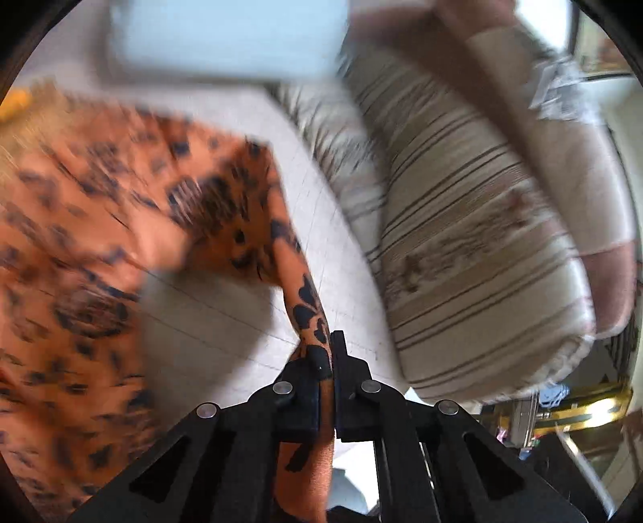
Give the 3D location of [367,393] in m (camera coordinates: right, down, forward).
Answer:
(0.015, 0.040, 0.072)

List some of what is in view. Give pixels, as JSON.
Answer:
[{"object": "pale quilted bed", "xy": [225, 313]}, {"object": "orange blouse", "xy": [100, 225]}]

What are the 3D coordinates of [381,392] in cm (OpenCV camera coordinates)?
(2.0, 4.0, 7.3)

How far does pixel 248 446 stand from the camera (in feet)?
0.167

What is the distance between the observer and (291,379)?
8.4cm

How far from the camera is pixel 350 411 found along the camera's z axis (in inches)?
2.71

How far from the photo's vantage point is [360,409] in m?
0.069

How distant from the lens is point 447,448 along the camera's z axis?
47 millimetres

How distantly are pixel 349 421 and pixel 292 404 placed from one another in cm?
2.0

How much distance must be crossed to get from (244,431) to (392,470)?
0.040m

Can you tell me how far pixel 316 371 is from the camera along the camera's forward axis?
87mm

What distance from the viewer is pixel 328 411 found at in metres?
0.078

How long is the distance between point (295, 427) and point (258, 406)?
13mm

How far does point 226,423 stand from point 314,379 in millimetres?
36

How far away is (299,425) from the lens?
0.064 m
